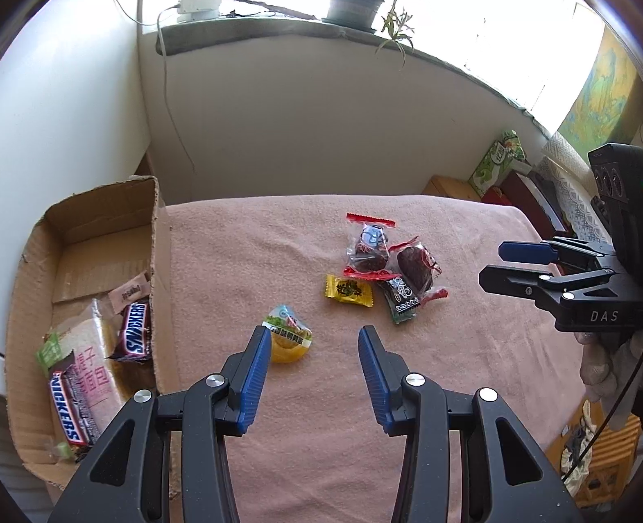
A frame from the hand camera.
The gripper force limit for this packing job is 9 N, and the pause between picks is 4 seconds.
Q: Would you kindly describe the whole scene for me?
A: Several wrapped snacks lie on a pink cloth in front of a curved wall and a bright window. An open cardboard box on the left holds more packaged snacks, including Snickers bars. Black gripper jaws with blue tips reach in from the bottom, and another similar gripper is visible on the right.
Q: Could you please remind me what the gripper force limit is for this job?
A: It is 9 N.
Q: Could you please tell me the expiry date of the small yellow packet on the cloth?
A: I'm sorry, but the expiry date can't be told from this photo.
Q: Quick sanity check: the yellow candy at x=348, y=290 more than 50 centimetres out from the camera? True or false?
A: false
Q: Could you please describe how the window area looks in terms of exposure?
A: The window at the top is very bright and overexposed, with washed-out detail.
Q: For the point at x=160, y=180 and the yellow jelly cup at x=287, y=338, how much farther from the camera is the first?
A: 44.4 centimetres
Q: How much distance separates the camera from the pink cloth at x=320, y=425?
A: 15.9 centimetres
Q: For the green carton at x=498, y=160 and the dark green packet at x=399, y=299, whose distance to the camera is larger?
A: the green carton
